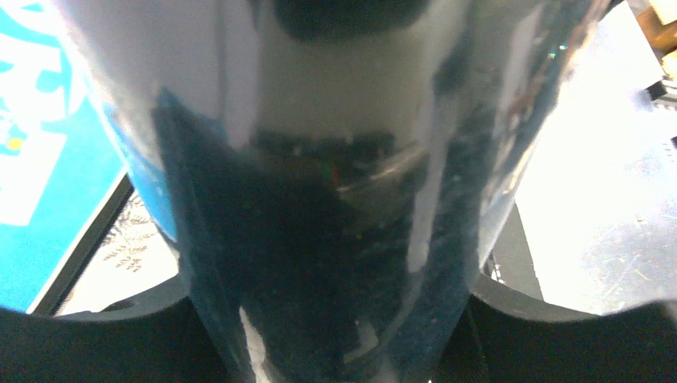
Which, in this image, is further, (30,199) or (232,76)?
(30,199)

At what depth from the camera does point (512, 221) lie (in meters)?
0.433

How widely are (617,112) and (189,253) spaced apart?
29.27 inches

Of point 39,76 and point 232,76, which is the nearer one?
point 232,76

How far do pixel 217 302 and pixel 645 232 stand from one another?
0.633 metres

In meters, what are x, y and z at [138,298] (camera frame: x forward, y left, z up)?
(0.079, 0.047, -0.024)

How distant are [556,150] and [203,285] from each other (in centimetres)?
56.8

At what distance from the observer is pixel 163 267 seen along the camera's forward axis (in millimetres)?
302

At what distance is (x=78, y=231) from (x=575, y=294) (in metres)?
0.526

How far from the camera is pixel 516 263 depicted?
0.409 metres

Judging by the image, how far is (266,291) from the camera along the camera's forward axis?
0.059 meters

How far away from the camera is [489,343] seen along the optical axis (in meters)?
0.067

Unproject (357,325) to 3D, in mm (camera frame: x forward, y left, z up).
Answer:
(63, -3, -24)

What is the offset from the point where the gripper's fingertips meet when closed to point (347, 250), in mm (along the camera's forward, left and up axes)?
(-96, -3, 10)

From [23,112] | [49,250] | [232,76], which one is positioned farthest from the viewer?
[23,112]

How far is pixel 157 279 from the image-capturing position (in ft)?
0.973

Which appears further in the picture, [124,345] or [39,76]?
[39,76]

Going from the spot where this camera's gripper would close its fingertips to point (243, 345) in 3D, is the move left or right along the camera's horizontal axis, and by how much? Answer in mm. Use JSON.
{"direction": "left", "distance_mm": 18}

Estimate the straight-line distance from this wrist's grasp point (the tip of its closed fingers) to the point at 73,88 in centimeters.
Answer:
31.6

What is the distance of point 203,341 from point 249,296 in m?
0.032

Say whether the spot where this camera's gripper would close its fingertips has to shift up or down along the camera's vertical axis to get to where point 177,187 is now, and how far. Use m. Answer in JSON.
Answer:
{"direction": "up", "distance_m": 0.020}

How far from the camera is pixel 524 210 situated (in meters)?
0.446

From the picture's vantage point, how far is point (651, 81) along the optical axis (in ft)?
2.136

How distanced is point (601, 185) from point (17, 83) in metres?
0.708

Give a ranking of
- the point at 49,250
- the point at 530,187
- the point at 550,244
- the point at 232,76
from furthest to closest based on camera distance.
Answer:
the point at 530,187, the point at 550,244, the point at 49,250, the point at 232,76

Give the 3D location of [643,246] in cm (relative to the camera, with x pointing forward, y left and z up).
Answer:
(48.1, -43.0, -7.2)

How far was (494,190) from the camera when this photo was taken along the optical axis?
0.189 feet
